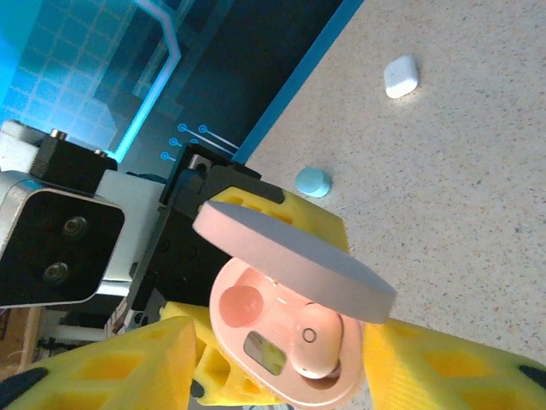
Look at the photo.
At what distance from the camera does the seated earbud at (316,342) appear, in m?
0.093 m

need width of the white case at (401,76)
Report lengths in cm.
4.6 cm

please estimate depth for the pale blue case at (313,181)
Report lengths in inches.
19.8 in

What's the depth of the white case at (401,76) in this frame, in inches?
17.8 in

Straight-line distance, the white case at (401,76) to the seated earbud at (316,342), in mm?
448 mm

